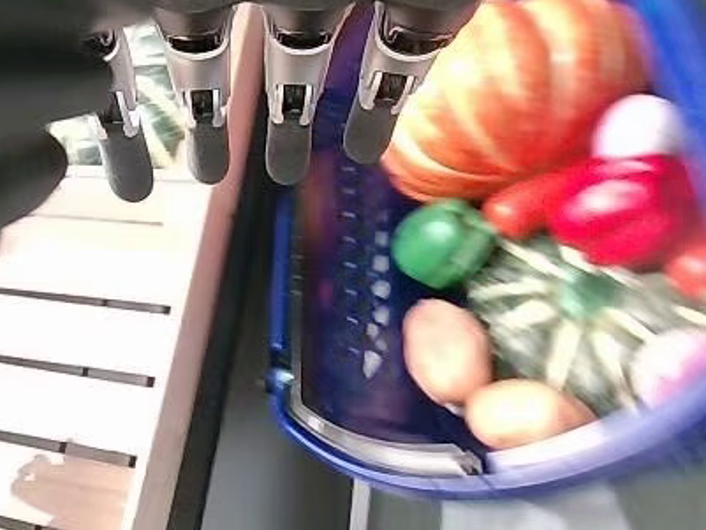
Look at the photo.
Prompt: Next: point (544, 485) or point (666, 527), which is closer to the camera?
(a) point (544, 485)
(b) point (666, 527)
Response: (a) point (544, 485)

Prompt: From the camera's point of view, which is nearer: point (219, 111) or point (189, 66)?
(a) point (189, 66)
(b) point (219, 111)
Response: (a) point (189, 66)

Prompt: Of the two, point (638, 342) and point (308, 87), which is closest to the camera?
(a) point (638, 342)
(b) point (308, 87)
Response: (b) point (308, 87)

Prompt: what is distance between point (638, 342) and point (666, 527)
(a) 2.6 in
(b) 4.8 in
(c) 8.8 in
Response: (c) 8.8 in

